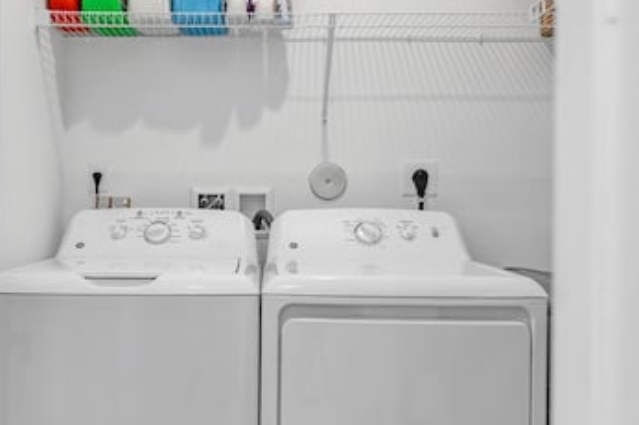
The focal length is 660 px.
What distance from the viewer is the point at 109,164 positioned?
6.97ft

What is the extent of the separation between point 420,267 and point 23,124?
116 centimetres

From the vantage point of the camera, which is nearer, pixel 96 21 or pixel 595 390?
pixel 595 390

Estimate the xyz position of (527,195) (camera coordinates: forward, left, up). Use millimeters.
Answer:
(2240, -675, 56)

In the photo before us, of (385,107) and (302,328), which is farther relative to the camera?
(385,107)

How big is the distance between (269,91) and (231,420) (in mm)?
1106

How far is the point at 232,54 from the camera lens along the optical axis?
215 centimetres

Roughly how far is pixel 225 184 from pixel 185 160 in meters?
0.16

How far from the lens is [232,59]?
2.15m

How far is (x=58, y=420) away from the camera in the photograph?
1.44m

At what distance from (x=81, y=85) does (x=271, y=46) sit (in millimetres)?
638

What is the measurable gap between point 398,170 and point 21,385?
130cm

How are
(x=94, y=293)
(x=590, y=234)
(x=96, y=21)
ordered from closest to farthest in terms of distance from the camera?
(x=590, y=234) → (x=94, y=293) → (x=96, y=21)

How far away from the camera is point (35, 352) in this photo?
144 centimetres

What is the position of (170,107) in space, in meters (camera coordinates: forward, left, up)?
(2.14, 0.49, 0.35)

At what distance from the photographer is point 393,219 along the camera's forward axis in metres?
1.95

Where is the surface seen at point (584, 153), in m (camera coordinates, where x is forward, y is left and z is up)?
(0.41, -0.16, 0.04)

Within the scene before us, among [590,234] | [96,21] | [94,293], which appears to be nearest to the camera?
[590,234]

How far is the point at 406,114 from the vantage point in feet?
7.21

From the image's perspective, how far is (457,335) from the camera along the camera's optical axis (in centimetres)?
150

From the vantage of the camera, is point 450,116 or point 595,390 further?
point 450,116

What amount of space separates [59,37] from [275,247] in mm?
982

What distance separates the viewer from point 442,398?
4.90 feet
